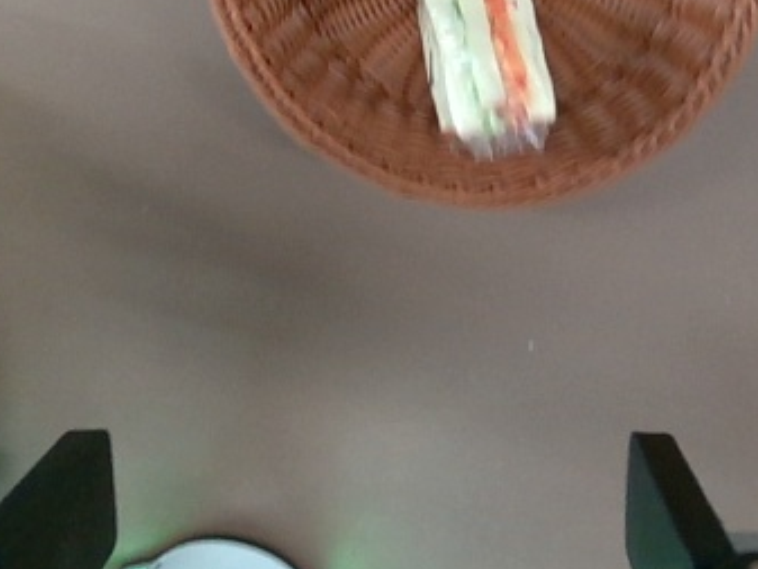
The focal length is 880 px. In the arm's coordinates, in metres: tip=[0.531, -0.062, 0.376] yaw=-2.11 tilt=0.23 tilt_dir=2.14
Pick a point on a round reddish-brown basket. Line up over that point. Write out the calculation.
Round reddish-brown basket: pixel (295, 43)
Going straight down, the gripper lands at: (469, 77)
Offset right in the image ≈ -0.106 m
Offset up in the image ≈ -0.006 m, after correcting for the viewing angle (in raw pixels, the point is above the landing spot)
Image right, in the arm's axes = (cos(yaw), sin(yaw)) = (cos(-2.11), sin(-2.11)) = (-0.513, -0.858)
Image up, in the arm's axes = (-sin(yaw), cos(yaw)) = (0.858, -0.513)
Move = offset right × image right + offset up × image up = -0.106 × (-0.513, -0.858) + (-0.006) × (0.858, -0.513) = (0.049, 0.094) m
New position = tip + move = (0.531, -0.062) + (0.049, 0.094) = (0.580, 0.032) m
Distance to move = √(0.049² + 0.094²) = 0.106 m
Lined up to begin with (within 0.02 m)? 0.106 ≥ 0.02, so no
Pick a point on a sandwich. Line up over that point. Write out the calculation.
Sandwich: pixel (484, 16)
Going straight down, the gripper lands at: (469, 77)
Offset right in the image ≈ 0.005 m
Offset up in the image ≈ 0.024 m
Image right, in the arm's axes = (cos(yaw), sin(yaw)) = (cos(-2.11), sin(-2.11)) = (-0.513, -0.858)
Image up, in the arm's axes = (-sin(yaw), cos(yaw)) = (0.858, -0.513)
Move = offset right × image right + offset up × image up = 0.005 × (-0.513, -0.858) + 0.024 × (0.858, -0.513) = (0.018, -0.017) m
New position = tip + move = (0.531, -0.062) + (0.018, -0.017) = (0.549, -0.079) m
Distance to move = √(0.018² + (-0.017)²) = 0.025 m
Lined up to begin with (within 0.02 m)? 0.025 ≥ 0.02, so no
